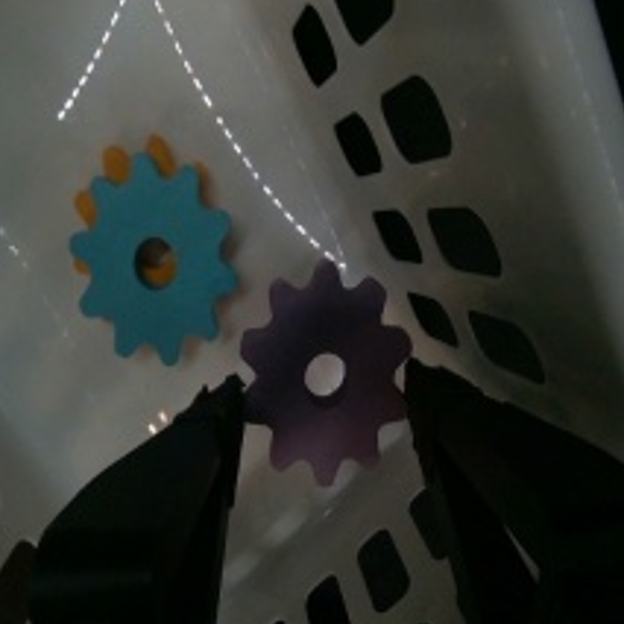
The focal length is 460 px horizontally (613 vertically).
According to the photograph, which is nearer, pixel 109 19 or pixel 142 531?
pixel 142 531

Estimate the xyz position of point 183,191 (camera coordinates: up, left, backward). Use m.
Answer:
(0.033, 0.048, -0.172)

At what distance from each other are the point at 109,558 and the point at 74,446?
13.3cm

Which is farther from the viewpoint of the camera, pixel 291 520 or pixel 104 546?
pixel 291 520

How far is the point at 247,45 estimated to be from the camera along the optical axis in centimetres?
17.4

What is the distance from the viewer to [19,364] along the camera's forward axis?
176 millimetres

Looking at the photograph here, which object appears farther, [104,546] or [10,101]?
[10,101]

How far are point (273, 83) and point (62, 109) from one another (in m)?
0.08

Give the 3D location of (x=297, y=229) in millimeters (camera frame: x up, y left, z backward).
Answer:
(25, 6, -188)

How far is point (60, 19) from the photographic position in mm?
162

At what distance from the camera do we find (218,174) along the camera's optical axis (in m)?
0.18

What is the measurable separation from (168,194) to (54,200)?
4.3 centimetres

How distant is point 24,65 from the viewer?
0.16 m

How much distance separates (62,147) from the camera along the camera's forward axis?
0.17 m

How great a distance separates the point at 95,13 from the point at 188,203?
5.9 cm

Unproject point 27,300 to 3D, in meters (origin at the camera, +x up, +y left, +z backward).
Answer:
(0.003, 0.109, -0.173)

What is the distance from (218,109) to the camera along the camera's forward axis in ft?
0.58

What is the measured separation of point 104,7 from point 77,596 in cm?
15.4

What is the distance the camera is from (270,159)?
0.18 metres

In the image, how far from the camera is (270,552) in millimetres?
206

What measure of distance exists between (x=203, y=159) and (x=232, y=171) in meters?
0.01
